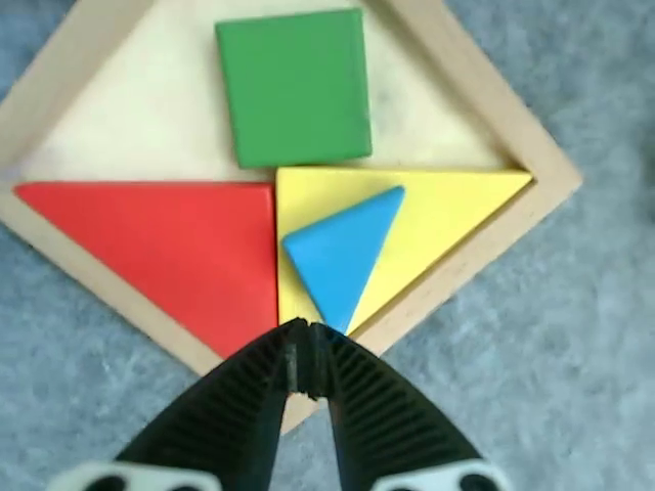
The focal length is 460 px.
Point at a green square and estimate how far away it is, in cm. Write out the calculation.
Location: (295, 86)
Opposite edges: (227, 97), (367, 82)
Size in pixels = sqrt((367 - 227)**2 + (97 - 82)**2) = 141 px
Real size ~ 3.6 cm
Depth = focal length * real size / size in pixels = 460 * 3.6 / 141 = 11.7 cm
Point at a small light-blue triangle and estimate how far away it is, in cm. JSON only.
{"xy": [343, 257], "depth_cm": 12.7}
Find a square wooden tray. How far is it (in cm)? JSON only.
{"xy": [517, 138], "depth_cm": 12.3}
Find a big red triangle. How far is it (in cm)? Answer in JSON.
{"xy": [175, 257], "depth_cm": 13.0}
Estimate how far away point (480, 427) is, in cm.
16.0
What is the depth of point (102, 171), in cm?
12.9
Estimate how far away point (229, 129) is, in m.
0.125
